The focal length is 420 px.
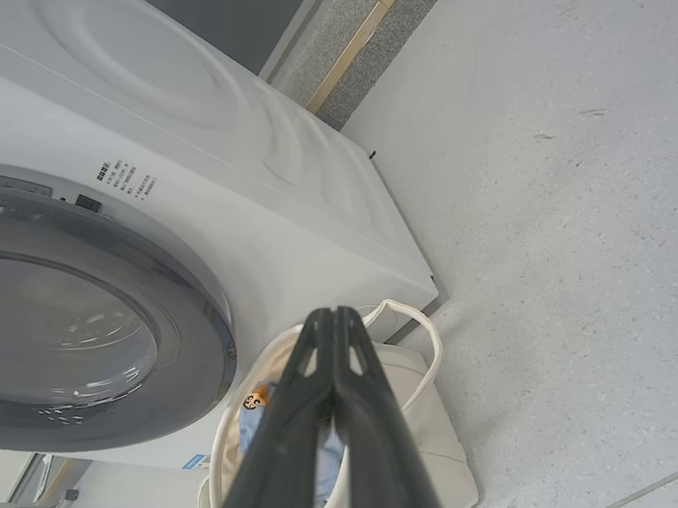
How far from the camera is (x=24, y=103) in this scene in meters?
0.37

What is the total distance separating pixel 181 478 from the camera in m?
1.16

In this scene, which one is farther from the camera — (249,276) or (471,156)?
(471,156)

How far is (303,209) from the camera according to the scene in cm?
54.3

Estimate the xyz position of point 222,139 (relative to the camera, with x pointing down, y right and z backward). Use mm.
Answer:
(-136, -139, -523)

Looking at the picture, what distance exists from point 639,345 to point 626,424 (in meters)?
0.08

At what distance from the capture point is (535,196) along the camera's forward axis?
0.63 meters

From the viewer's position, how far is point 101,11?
0.56 m

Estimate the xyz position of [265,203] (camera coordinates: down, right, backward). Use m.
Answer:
(-0.057, -0.083, -0.490)

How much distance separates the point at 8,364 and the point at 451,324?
2.152 ft

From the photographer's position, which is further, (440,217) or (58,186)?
(440,217)

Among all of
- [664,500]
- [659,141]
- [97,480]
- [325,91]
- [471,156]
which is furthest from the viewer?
[97,480]

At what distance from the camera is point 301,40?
1317 mm

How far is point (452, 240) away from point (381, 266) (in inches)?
7.57

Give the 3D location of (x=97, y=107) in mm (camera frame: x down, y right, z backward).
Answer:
(-137, -225, -405)

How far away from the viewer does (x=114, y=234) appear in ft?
1.32

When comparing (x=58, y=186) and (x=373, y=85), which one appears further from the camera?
(x=373, y=85)

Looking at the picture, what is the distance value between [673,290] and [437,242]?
1.173ft

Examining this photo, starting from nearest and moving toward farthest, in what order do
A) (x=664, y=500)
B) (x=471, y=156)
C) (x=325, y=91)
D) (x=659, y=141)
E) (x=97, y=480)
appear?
(x=664, y=500), (x=659, y=141), (x=471, y=156), (x=325, y=91), (x=97, y=480)

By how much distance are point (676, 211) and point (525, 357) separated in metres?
0.24

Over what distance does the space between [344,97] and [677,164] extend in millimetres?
801

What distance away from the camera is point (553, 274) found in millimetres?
558

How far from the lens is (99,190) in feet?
1.44
